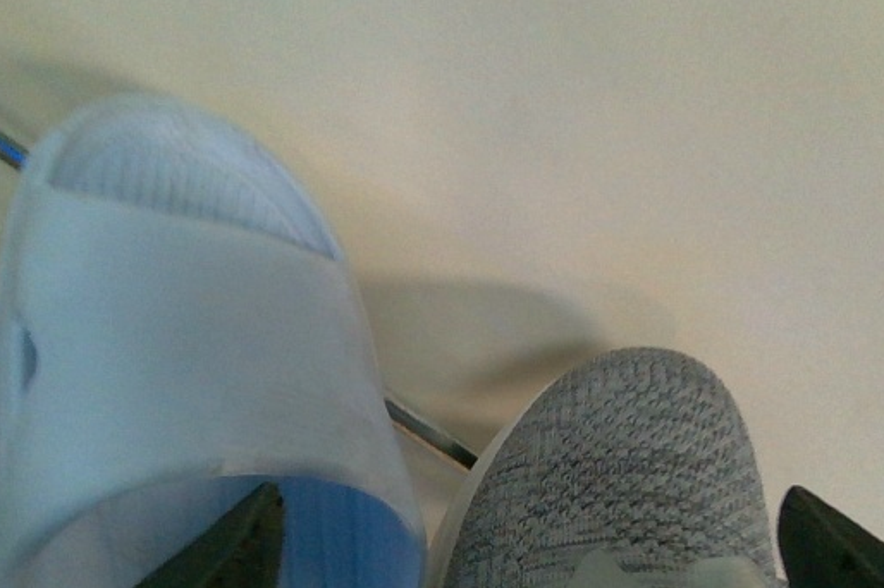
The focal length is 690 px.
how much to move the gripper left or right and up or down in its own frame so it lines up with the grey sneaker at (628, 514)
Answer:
2.7 cm right; 4.2 cm down
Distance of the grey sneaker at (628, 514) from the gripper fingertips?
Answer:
about 6.6 cm
